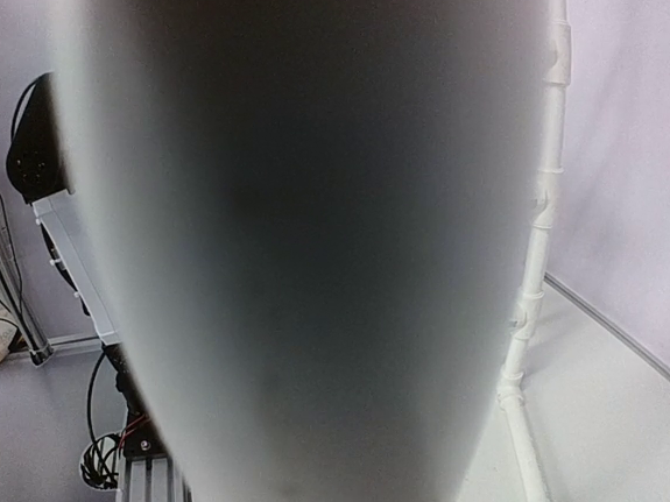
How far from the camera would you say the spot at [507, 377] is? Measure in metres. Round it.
0.49 m
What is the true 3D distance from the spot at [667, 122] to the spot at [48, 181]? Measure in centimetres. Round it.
81 cm
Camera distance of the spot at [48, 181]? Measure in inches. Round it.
12 in
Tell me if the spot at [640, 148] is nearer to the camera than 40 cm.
no
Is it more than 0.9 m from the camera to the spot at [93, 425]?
no
